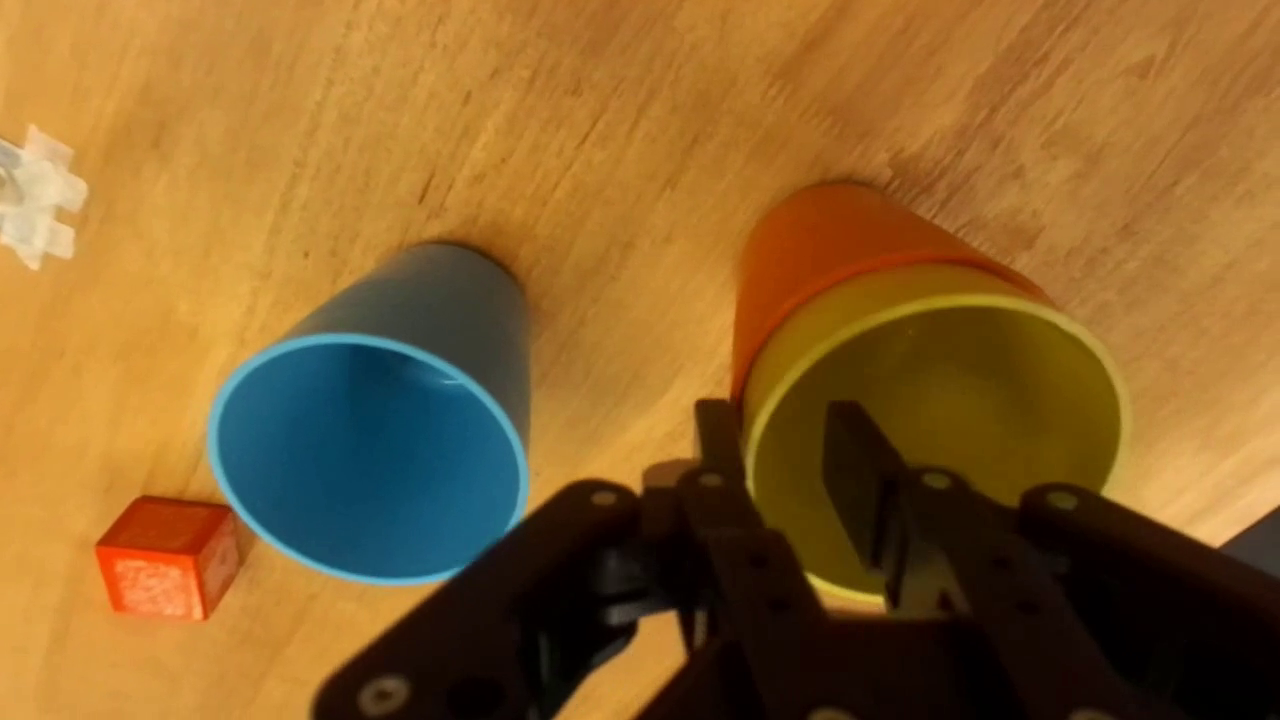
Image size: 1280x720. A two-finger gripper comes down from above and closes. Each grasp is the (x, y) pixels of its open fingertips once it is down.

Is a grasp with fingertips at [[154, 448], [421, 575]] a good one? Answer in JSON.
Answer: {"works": false, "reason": "misses"}

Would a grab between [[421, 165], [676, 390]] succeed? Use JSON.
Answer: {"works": false, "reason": "misses"}

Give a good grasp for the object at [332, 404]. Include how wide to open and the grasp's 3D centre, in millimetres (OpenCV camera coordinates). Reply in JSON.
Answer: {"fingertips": [[239, 324], [545, 468]], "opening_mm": 90, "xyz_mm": [-67, 10, 204]}

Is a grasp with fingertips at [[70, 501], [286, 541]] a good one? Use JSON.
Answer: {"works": true}

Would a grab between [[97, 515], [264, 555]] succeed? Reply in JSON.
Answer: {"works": true}

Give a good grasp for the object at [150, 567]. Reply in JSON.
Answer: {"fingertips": [[78, 528], [287, 568]]}

